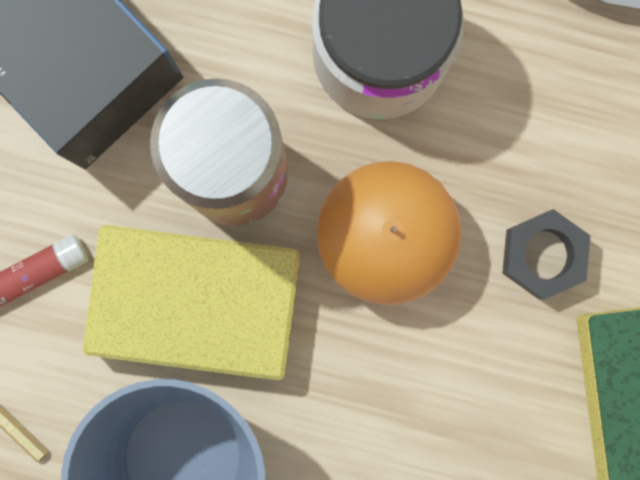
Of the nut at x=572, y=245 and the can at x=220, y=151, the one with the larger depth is the nut.
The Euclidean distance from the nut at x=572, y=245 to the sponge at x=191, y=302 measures 18.7 cm.
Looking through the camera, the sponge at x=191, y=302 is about 62.2 cm away.
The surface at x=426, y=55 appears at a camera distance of 56.2 cm.
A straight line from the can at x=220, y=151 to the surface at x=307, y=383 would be 17.2 cm long.
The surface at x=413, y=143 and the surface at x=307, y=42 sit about 7.4 cm from each other.
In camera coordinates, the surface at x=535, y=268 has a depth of 65.4 cm.
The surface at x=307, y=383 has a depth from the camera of 65.1 cm.
